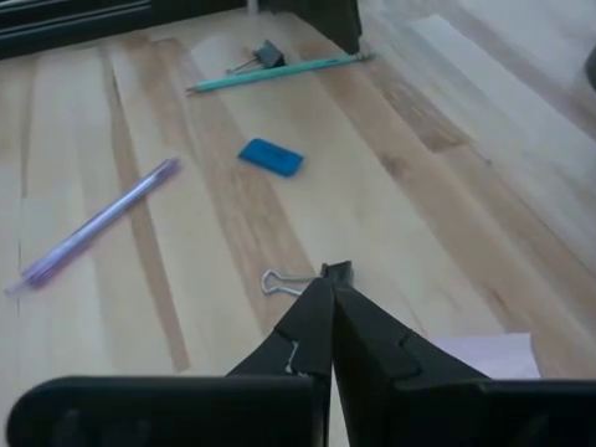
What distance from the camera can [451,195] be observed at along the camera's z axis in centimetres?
29.8

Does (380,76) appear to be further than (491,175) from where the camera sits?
Yes

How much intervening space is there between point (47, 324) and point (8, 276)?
0.051 metres

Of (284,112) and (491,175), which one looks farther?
(284,112)

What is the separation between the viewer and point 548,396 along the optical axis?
35 millimetres

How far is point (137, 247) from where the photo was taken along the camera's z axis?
271mm

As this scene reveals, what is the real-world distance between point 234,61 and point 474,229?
0.275 meters

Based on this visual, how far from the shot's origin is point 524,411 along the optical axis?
36 mm

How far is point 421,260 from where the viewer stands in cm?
26.6

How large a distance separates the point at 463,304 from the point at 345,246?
82mm

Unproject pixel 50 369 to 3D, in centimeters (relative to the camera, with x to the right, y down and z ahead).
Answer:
(-14.1, 8.3, 22.3)

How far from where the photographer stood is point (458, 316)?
0.799 feet

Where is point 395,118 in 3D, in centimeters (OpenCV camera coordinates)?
(8.4, -9.0, 34.8)

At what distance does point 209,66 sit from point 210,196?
0.168m

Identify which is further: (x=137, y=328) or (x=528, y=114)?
(x=528, y=114)

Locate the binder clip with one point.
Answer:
(297, 279)

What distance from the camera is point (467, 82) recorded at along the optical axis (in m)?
0.379

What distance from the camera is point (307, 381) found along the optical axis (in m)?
0.036
